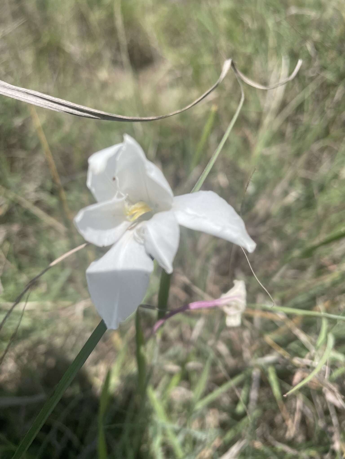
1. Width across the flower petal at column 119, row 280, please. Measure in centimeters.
Approximately 2.5 cm.
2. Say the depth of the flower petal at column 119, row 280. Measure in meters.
Approximately 0.136 m.
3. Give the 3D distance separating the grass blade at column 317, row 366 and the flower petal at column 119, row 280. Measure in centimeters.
Approximately 9.6 cm.
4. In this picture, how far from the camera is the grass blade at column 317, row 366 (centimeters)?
Approximately 15.2 cm.
